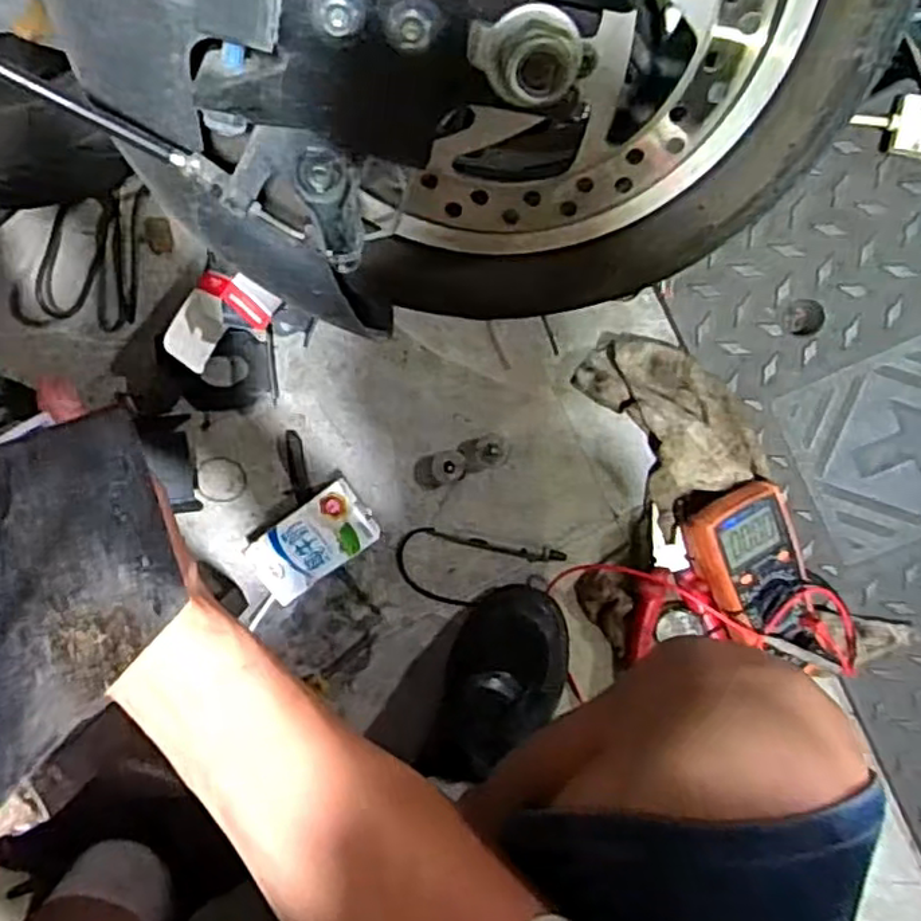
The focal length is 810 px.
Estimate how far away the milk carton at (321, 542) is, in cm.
73.9
